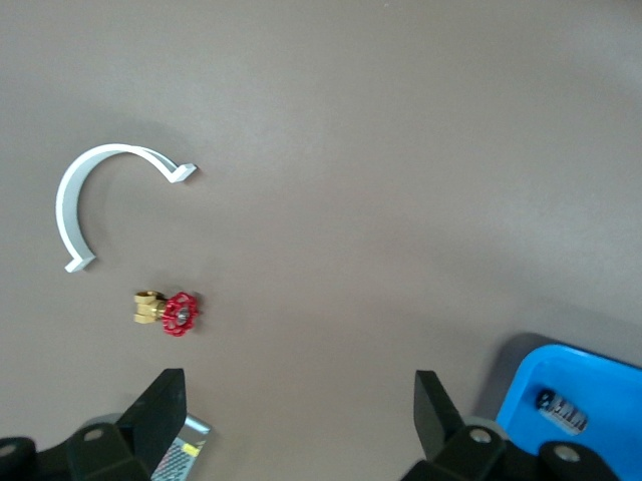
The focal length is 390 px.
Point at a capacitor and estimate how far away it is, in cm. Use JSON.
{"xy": [558, 410], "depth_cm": 42.1}
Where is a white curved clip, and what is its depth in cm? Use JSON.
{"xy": [175, 172], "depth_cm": 43.0}
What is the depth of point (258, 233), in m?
0.46
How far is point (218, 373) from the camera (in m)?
0.49
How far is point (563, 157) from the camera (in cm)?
41.2
